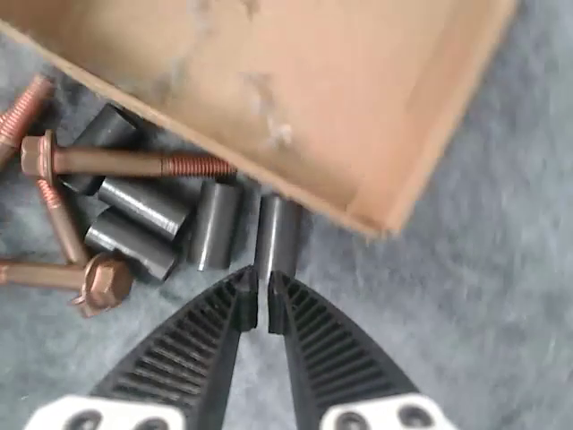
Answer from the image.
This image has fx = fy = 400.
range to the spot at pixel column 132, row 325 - 17 centimetres
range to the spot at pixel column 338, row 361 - 9 centimetres
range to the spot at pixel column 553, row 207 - 18 centimetres
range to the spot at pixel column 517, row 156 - 18 centimetres
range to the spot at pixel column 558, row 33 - 18 centimetres
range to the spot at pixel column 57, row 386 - 17 centimetres
